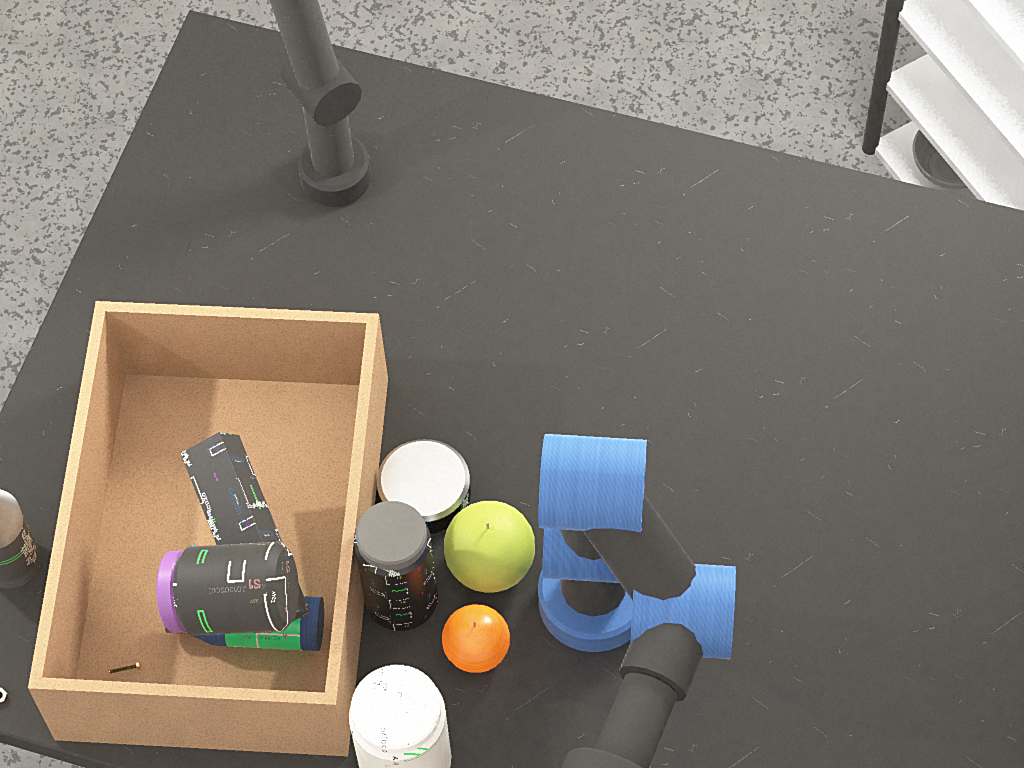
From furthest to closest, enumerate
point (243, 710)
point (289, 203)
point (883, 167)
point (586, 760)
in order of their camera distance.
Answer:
point (883, 167)
point (289, 203)
point (243, 710)
point (586, 760)

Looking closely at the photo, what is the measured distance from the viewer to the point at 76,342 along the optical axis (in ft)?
7.826

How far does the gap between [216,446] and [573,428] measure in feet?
1.148

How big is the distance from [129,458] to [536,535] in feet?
1.276

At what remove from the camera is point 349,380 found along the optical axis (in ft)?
7.689

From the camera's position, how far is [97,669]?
221.5 cm

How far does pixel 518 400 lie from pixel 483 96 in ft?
1.162

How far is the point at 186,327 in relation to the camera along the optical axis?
7.471 ft

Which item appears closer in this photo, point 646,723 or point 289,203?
point 646,723

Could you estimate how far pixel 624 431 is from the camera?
7.618 ft

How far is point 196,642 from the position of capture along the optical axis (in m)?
2.225

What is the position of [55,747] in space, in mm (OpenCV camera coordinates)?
(-402, 320, 2183)

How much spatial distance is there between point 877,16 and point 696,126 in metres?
0.303

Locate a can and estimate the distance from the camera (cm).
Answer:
(426,481), 226.2 cm

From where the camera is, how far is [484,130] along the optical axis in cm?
249.4

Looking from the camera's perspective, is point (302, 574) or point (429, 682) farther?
point (302, 574)

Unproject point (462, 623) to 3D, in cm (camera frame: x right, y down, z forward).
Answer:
(-4.3, 21.0, 217.2)

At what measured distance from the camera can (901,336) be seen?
7.756 feet
